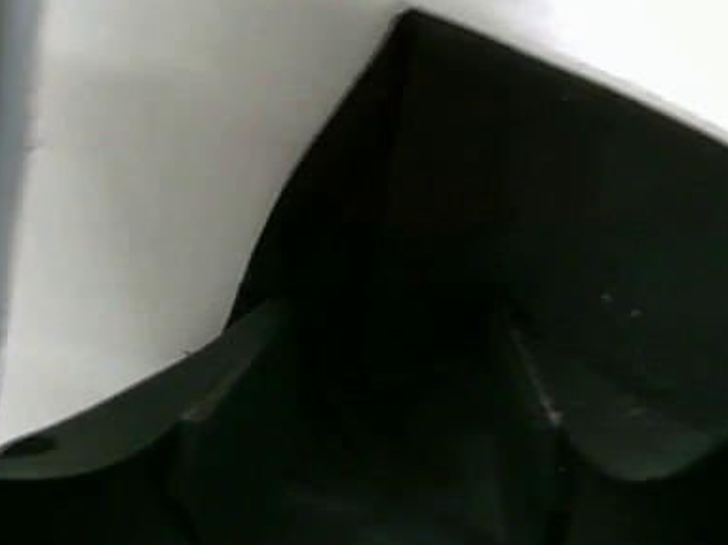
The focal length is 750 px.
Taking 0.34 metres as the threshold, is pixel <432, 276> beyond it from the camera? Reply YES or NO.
NO
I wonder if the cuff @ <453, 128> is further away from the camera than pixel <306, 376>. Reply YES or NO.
NO
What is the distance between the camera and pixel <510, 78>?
0.118 metres
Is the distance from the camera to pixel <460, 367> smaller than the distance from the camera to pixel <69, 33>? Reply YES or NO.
NO
